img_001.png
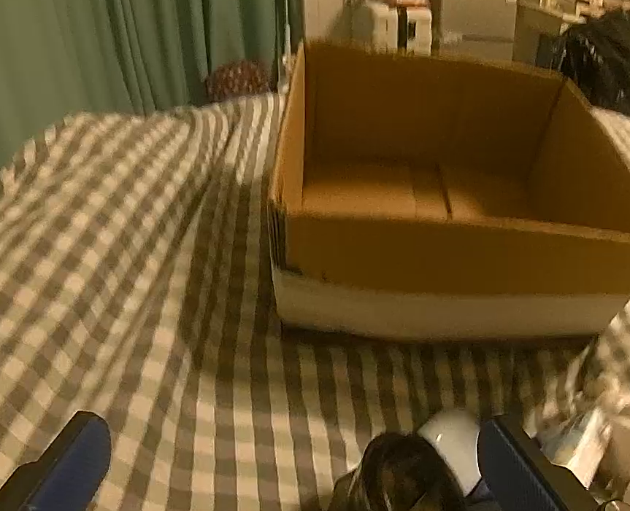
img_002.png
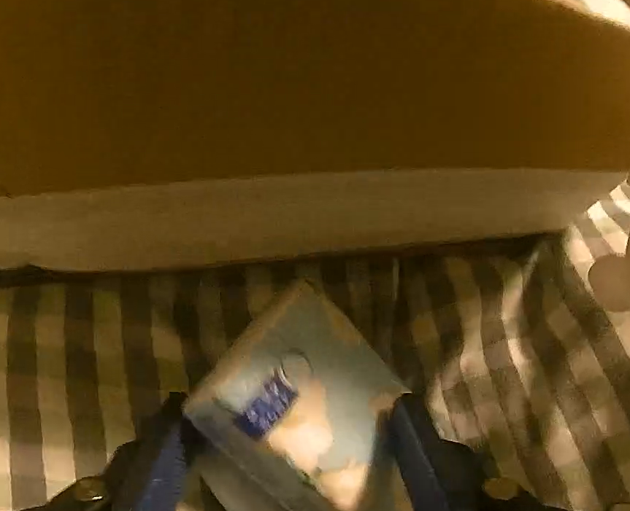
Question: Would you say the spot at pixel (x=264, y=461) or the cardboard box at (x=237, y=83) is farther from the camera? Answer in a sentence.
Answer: In terms of distance to the camera, between the spot at pixel (x=264, y=461) and the cardboard box at (x=237, y=83) the larger belongs to the spot at pixel (x=264, y=461).

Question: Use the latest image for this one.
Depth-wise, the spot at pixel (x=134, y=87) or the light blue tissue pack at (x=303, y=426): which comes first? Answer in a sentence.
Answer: Comparing how far the spot at pixel (x=134, y=87) and the light blue tissue pack at (x=303, y=426) are from the camera, the nearer is the spot at pixel (x=134, y=87).

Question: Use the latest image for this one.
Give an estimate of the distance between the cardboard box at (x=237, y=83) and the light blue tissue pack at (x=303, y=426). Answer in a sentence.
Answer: A straight line from the cardboard box at (x=237, y=83) to the light blue tissue pack at (x=303, y=426) would be 0.076 m long.

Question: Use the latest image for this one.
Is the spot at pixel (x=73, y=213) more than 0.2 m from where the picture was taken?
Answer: No.

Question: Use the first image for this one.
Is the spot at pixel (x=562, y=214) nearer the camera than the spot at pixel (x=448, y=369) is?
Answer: No.

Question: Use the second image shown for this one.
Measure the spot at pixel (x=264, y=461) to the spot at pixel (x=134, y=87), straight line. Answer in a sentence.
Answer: In the real scene, the spot at pixel (x=264, y=461) and the spot at pixel (x=134, y=87) are separated by 0.083 m, point to point.

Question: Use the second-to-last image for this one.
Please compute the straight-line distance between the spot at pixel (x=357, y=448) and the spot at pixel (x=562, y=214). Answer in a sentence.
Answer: As the crow flies, the spot at pixel (x=357, y=448) to the spot at pixel (x=562, y=214) is 0.231 m.

